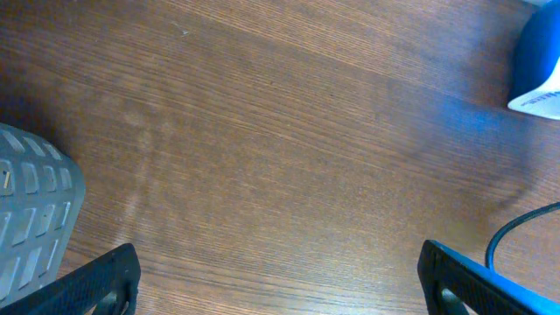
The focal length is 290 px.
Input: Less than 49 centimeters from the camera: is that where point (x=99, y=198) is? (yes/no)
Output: Yes
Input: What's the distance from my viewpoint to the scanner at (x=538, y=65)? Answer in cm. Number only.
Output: 30.0
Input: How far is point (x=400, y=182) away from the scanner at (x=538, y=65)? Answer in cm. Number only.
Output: 19.0
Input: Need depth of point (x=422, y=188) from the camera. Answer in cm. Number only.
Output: 32.0
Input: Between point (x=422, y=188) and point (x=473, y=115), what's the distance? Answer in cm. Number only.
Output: 11.0
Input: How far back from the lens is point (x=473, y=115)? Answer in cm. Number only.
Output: 33.4
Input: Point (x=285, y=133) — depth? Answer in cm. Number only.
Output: 30.6
